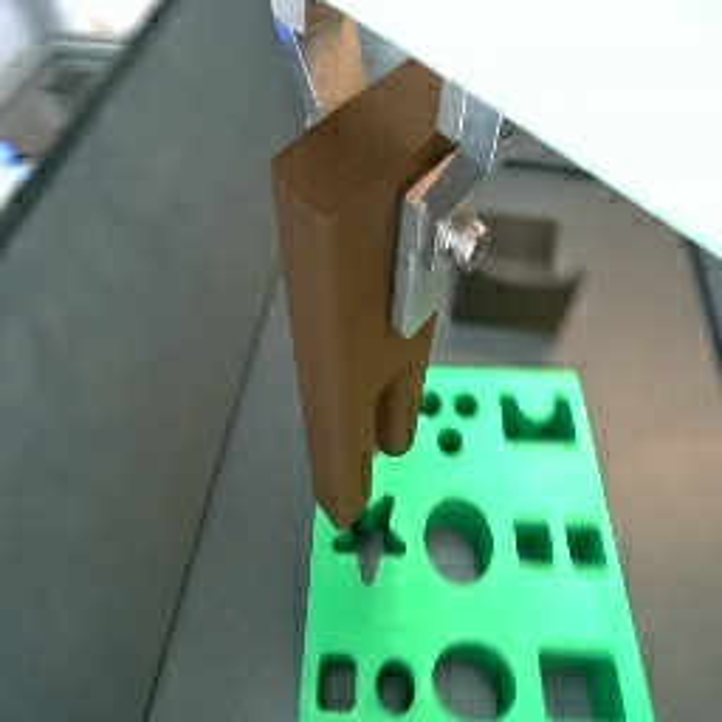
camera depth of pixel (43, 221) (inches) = 13.6
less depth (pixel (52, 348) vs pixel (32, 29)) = pixel (52, 348)
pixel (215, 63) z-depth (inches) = 20.4
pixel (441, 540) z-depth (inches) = 15.0
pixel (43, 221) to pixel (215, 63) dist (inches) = 10.4
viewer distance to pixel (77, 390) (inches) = 13.3
